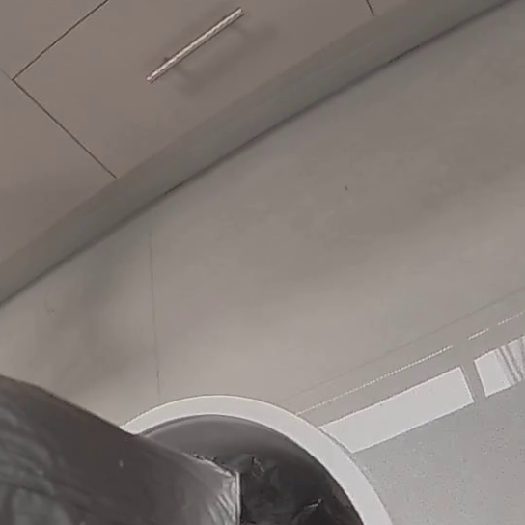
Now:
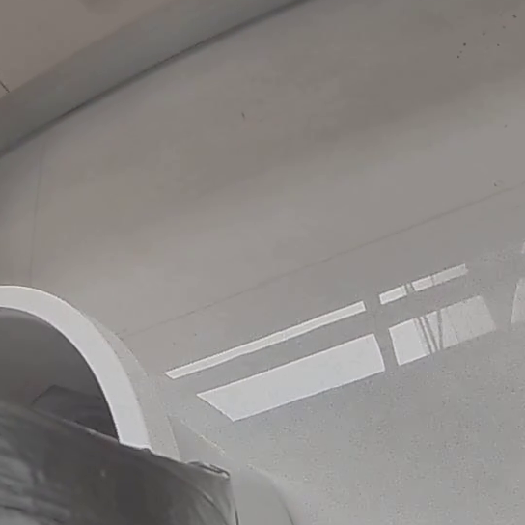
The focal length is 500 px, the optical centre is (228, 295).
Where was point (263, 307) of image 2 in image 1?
[392, 372]
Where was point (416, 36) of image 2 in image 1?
[499, 95]
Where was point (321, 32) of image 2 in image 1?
[407, 98]
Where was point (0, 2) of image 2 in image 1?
[105, 97]
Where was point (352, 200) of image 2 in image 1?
[463, 265]
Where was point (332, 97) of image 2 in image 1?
[429, 164]
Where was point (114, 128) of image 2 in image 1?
[218, 205]
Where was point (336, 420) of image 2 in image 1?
[472, 473]
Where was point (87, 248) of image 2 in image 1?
[210, 323]
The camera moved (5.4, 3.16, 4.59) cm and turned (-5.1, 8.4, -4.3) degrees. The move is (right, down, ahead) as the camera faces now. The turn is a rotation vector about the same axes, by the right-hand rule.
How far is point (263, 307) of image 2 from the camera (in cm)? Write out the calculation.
Match in image 1: (392, 372)
Lens distortion: too large to triangulate
Depth by eye ≈ 46.4 cm
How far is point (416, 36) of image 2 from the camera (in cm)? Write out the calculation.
Match in image 1: (499, 95)
Lens distortion: too large to triangulate
Depth by eye ≈ 55.6 cm
